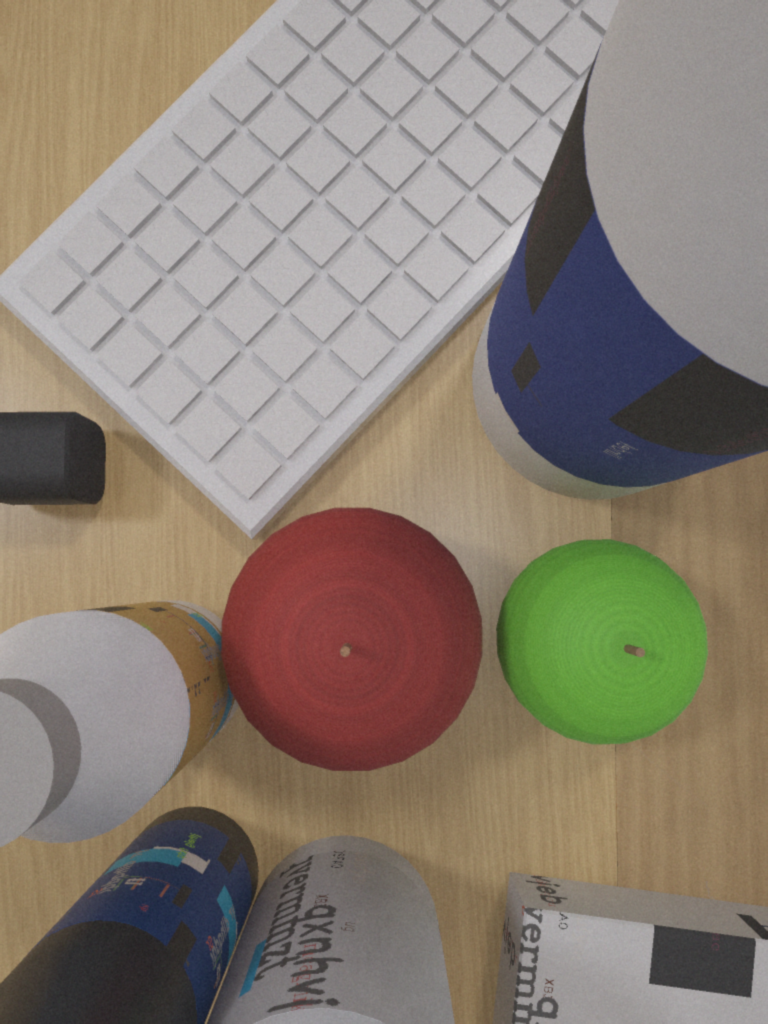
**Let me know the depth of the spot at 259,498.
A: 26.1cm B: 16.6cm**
A

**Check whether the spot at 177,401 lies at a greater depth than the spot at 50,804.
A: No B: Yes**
B

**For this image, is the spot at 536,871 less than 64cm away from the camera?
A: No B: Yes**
B

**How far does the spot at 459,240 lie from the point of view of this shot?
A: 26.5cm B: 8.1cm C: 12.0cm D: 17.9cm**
A

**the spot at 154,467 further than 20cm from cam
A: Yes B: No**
A

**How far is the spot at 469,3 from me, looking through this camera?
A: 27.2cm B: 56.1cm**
A

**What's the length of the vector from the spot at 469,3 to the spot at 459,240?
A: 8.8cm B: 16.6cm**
A

